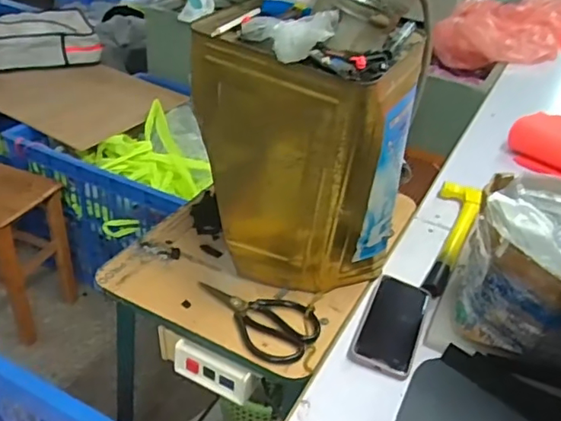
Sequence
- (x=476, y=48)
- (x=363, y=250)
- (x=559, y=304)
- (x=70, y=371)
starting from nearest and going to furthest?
(x=559, y=304)
(x=363, y=250)
(x=70, y=371)
(x=476, y=48)

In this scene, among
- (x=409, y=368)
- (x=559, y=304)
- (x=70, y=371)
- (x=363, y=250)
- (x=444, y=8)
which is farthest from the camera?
(x=444, y=8)

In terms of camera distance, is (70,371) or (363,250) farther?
(70,371)

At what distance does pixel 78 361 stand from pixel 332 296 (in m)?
0.997

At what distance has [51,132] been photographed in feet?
5.687

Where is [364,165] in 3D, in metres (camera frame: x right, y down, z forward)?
(0.100, -0.053, 0.660)

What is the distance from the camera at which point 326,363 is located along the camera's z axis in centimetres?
67.7

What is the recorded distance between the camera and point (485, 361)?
678mm

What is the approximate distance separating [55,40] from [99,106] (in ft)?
0.995

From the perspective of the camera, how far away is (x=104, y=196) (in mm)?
1484

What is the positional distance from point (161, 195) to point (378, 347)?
820mm

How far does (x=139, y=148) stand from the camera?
157.2cm

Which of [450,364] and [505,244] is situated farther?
[450,364]

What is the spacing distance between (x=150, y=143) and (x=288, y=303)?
1.005 m

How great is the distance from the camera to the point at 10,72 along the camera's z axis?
5.952ft

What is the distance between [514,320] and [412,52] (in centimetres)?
34.3

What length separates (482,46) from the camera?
1.624 meters

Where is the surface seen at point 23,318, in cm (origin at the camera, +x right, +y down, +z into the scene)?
(-67.4, 28.3, 144.4)

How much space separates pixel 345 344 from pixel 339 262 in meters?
0.114

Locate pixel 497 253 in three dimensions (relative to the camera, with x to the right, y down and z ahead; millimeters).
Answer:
(247, 49, 633)

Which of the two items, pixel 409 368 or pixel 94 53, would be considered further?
pixel 94 53

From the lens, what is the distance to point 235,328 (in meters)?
0.708

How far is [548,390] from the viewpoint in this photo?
0.640 m
